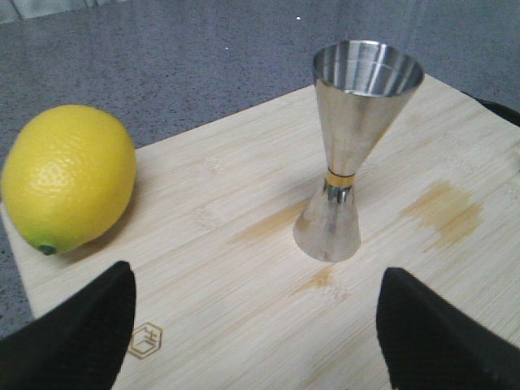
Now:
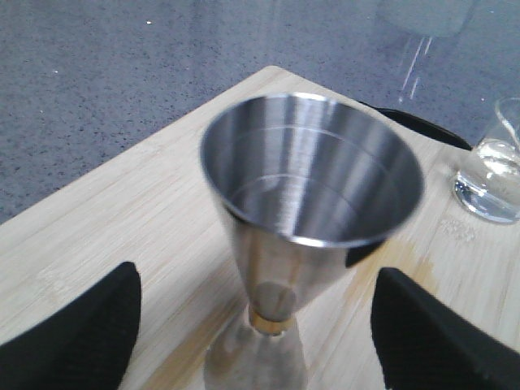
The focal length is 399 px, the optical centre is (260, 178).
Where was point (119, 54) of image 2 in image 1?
[271, 40]
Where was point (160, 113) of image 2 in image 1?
[294, 84]
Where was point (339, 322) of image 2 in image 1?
[392, 224]
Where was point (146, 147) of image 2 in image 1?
[280, 101]
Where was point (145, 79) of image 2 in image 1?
[288, 59]
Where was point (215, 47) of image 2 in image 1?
[347, 40]
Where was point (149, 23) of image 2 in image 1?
[298, 18]
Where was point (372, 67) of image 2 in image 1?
[488, 67]
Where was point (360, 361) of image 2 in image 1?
[400, 248]
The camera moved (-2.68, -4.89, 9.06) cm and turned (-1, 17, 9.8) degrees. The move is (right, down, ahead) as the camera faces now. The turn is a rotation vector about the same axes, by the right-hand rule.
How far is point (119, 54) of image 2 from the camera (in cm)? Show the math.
In image 1: (271, 40)
Lens distortion: small
Corrected for the turn = (271, 40) rotated by (1, -17, -9.8) degrees = (124, 36)
Disparity in y = 36 - 54 = -18 px
Pixels from centre = 36 - 178 = -142 px
Depth = (focal length * move down - pixels from centre * move ahead) / disparity = (399 * (-4.89) - (-142) * 9.06) / (-18) = (-1951.11 - (-1286.52)) / (-18) = -664.59 / (-18) = 36.9 cm
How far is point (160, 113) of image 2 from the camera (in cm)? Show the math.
In image 1: (294, 84)
Lens distortion: small
Corrected for the turn = (294, 84) rotated by (1, -17, -9.8) degrees = (157, 80)
Disparity in y = 80 - 113 = -33 px
Pixels from centre = 80 - 178 = -98 px
Depth = (focal length * move down - pixels from centre * move ahead) / disparity = (399 * (-4.89) - (-98) * 9.06) / (-33) = (-1951.11 - (-887.88)) / (-33) = -1063.23 / (-33) = 32.2 cm
